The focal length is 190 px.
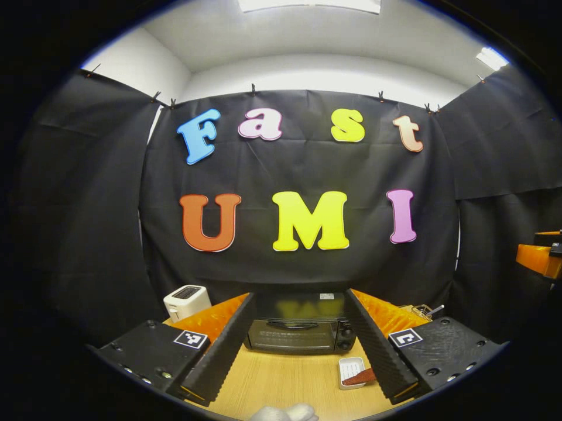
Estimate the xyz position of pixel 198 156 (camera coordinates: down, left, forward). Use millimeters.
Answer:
(-296, 405, 814)

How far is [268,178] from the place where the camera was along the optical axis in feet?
2.63

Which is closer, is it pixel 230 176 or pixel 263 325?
pixel 263 325

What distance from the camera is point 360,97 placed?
80.0 cm

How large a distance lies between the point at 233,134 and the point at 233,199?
14.47 inches

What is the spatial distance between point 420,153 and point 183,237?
1272 mm

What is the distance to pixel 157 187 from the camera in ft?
2.52

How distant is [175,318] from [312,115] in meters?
1.15

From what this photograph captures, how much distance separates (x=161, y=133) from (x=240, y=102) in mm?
483

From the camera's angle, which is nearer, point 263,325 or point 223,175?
point 263,325

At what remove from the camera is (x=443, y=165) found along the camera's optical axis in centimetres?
68.6

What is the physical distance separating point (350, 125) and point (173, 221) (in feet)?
3.28

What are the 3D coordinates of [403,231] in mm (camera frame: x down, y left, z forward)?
(111, -561, 727)

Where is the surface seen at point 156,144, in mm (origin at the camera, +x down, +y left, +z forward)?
(-405, 686, 788)

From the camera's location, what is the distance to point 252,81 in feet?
2.91

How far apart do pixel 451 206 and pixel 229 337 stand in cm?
108.7

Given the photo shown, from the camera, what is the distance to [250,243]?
779 mm

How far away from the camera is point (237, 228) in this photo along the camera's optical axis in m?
0.79

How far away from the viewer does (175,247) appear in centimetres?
76.5

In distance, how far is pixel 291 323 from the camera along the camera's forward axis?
0.39 m

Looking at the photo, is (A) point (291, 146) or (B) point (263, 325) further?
(A) point (291, 146)
